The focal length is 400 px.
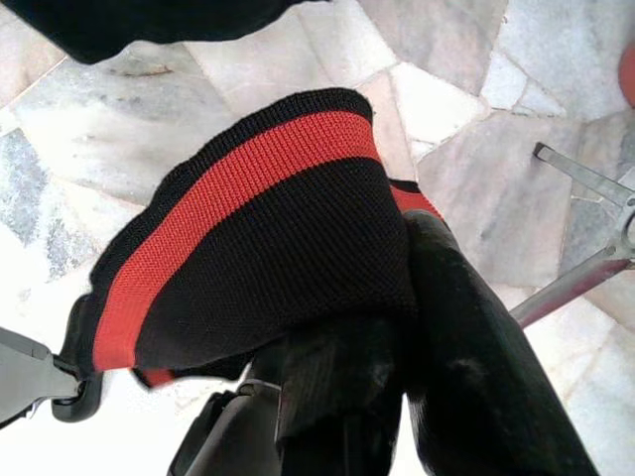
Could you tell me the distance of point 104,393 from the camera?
0.65m

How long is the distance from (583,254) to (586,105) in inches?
11.37

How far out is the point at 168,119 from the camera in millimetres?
702

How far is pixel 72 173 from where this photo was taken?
68.4cm

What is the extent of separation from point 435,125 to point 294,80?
0.27 metres

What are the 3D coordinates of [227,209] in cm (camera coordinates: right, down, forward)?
(-1.6, -0.4, 7.0)

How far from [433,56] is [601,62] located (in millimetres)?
339

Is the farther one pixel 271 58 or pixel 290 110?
pixel 271 58

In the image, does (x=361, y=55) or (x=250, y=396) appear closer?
(x=250, y=396)

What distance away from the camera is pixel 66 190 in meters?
0.68

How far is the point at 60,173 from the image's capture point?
0.68m

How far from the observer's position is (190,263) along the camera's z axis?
7.8cm

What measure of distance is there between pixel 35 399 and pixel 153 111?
475 mm

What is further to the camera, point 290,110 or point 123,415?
point 123,415

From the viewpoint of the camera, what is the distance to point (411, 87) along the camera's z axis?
2.455 ft

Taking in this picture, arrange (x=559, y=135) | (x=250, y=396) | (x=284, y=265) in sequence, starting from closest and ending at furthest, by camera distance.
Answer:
(x=284, y=265), (x=250, y=396), (x=559, y=135)

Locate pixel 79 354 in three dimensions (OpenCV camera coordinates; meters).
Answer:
(-0.069, 0.034, 0.115)

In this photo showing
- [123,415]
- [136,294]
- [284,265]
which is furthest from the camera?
[123,415]

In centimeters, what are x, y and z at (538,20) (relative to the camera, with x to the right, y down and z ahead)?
(42.9, -42.1, 78.9)

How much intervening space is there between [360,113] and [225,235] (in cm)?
3.3

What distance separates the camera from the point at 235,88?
717 millimetres

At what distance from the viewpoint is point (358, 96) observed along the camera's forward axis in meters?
0.07
